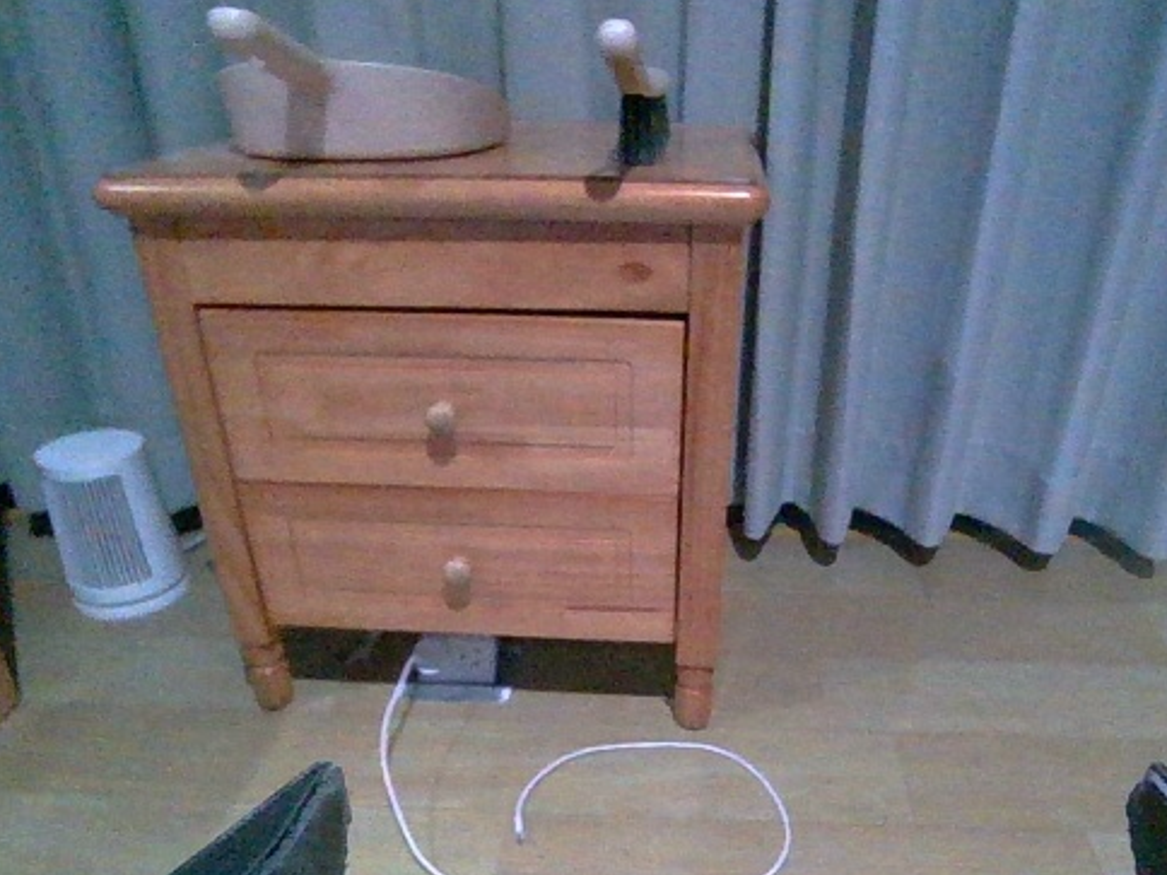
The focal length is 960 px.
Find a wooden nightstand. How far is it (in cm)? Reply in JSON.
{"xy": [452, 370], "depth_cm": 77.6}
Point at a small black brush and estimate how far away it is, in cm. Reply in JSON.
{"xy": [644, 85], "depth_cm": 79.3}
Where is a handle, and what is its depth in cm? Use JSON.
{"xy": [244, 32], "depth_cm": 66.8}
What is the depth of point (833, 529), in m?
1.113
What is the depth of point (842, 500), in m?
1.096
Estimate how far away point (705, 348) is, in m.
0.756
